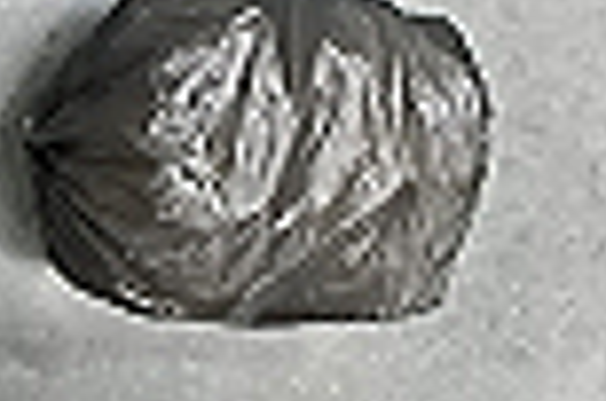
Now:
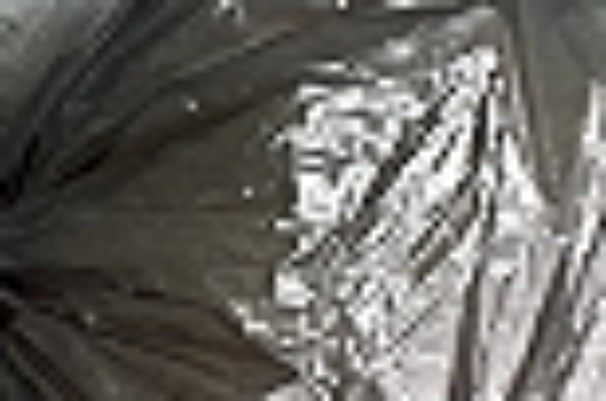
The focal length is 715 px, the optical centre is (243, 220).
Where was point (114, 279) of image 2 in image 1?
[95, 138]
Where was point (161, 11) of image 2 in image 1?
[115, 22]
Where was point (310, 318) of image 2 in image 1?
[165, 142]
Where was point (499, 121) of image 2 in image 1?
[265, 62]
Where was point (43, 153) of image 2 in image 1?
[65, 91]
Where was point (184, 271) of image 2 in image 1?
[118, 128]
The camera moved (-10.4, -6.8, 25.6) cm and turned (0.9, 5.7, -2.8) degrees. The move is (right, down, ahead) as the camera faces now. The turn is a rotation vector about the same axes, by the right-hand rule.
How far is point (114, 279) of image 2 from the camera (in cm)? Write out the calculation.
Match in image 1: (95, 138)
Lens distortion: small
Corrected for the turn = (95, 138) rotated by (-0.9, -5.7, 2.8) degrees = (23, 138)
Disparity in y = 138 - 279 = -141 px
Pixels from centre = 138 - 220 = -82 px
Depth = (focal length * move down - pixels from centre * move ahead) / disparity = (715 * (-6.8) - (-82) * 25.6) / (-141) = (-4862 - (-2099.2)) / (-141) = -2762.8 / (-141) = 19.6 cm
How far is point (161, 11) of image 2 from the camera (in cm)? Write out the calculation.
Match in image 1: (115, 22)
Lens distortion: small
Corrected for the turn = (115, 22) rotated by (-0.9, -5.7, 2.8) degrees = (51, 22)
Disparity in x = 51 - 161 = -110 px
Pixels from centre = 51 - 243 = -192 px
Depth = (focal length * move right - pixels from centre * move ahead) / disparity = (715 * (-10.4) - (-192) * 25.6) / (-110) = (-7436 - (-4915.2)) / (-110) = -2520.8 / (-110) = 22.9 cm
